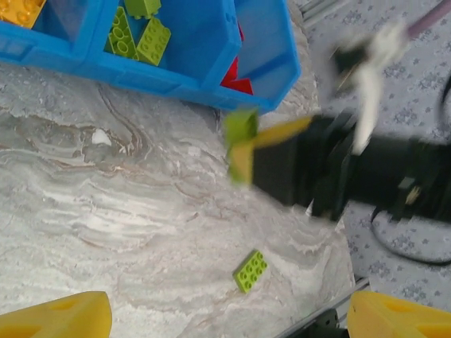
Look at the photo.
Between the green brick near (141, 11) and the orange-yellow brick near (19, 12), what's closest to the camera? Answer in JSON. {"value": "orange-yellow brick"}
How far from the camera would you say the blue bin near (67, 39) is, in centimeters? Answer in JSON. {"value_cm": 27.1}
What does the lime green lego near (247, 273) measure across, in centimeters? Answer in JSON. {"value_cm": 3.2}
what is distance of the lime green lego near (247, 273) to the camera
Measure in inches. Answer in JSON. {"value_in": 17.6}
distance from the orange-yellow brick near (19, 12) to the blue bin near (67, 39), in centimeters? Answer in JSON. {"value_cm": 5.2}
